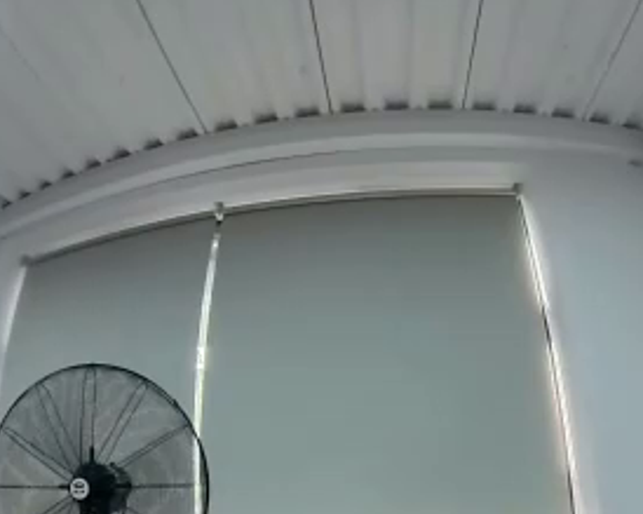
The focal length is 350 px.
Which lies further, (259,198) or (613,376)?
(259,198)

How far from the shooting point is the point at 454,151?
1.915 m

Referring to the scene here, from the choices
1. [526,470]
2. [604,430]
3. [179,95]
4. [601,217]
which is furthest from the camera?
[179,95]

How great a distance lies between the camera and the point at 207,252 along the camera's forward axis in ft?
7.029

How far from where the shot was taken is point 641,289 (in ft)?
4.260

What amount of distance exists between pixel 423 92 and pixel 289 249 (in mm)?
1106

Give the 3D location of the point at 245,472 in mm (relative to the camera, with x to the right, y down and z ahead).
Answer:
(-394, 930, 1430)

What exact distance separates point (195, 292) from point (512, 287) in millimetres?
1682

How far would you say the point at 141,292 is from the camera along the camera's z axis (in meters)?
2.113

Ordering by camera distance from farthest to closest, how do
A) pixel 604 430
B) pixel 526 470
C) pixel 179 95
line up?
pixel 179 95, pixel 526 470, pixel 604 430

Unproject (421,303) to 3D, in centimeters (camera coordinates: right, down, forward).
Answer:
(47.7, 21.5, 168.4)

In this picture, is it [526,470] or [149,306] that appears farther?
[149,306]

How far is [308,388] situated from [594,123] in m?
2.229

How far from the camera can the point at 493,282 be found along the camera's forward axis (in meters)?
1.668

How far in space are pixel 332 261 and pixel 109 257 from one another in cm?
149.4

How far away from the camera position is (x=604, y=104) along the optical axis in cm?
170.5

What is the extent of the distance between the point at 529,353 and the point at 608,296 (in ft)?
1.571

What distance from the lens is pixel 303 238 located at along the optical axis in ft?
6.708

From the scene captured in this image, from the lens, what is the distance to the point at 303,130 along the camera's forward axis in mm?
2072

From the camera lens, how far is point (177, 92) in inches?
78.66

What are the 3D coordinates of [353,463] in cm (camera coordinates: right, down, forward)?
(10.1, 86.8, 134.4)

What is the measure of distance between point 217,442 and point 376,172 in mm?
1592

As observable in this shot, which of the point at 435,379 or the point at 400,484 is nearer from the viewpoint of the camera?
the point at 400,484
